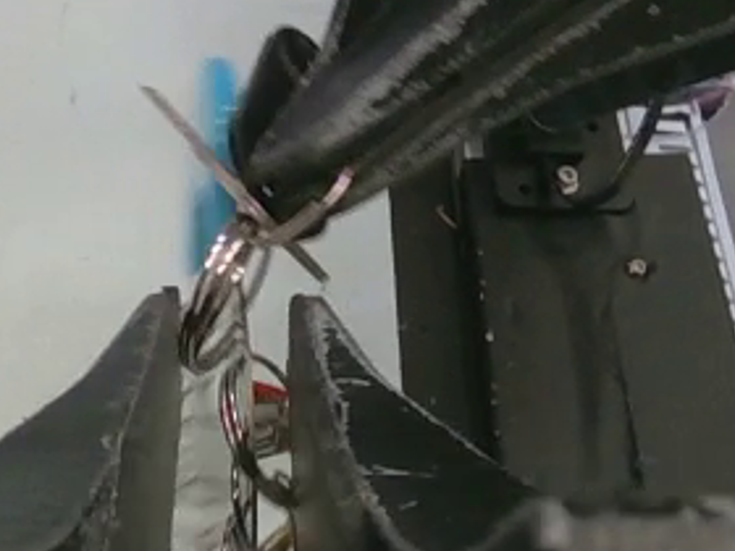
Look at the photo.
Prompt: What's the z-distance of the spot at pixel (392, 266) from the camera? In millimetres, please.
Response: Approximately 505 mm.

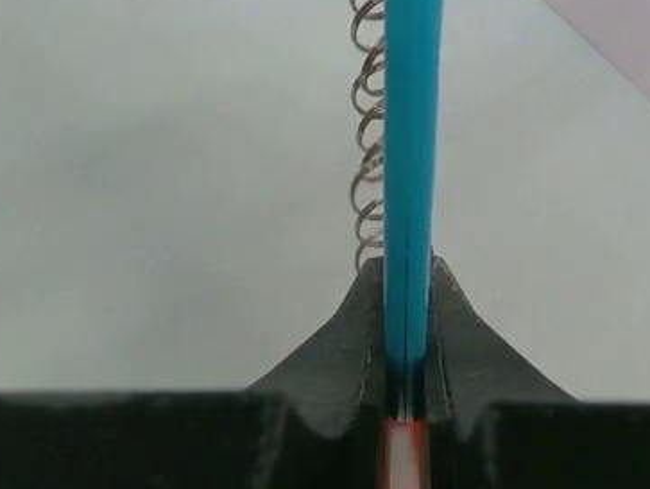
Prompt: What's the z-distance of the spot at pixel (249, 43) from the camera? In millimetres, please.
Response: Approximately 456 mm.

